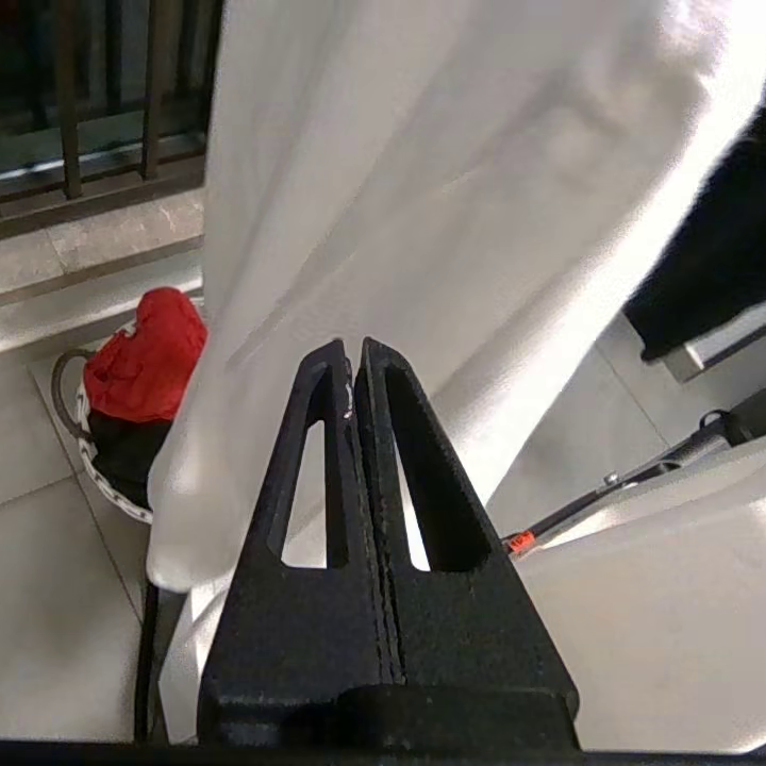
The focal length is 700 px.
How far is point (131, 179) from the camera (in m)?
1.112
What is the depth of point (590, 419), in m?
1.437
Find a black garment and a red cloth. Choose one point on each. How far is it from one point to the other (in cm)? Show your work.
Black garment: pixel (126, 439), depth: about 93.5 cm
Red cloth: pixel (135, 376), depth: about 94.0 cm
Difference in the image plane: about 8.7 cm
Depth difference = 94.0 - 93.5 = 0.5 cm
Straight-line distance = sqrt(difference in the image plane^2 + depth difference^2) = sqrt(8.7^2 + 0.5^2) = 8.7 cm
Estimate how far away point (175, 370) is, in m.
0.946
